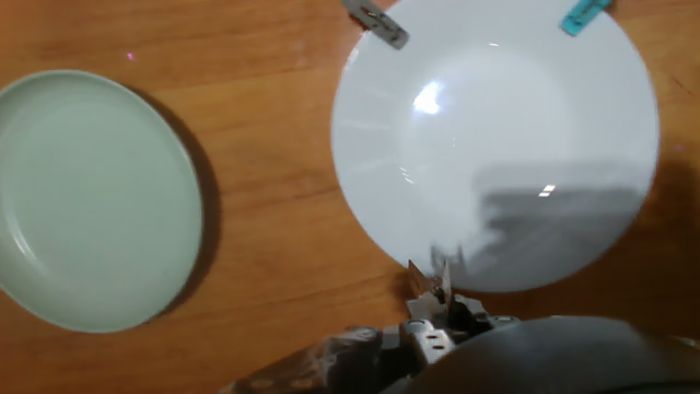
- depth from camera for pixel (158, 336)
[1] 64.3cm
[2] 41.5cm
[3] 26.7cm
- [2]
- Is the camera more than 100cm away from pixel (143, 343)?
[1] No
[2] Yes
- [1]
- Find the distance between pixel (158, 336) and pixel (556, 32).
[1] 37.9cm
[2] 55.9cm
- [1]
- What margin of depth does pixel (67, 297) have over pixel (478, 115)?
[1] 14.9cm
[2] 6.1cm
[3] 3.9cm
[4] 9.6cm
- [2]
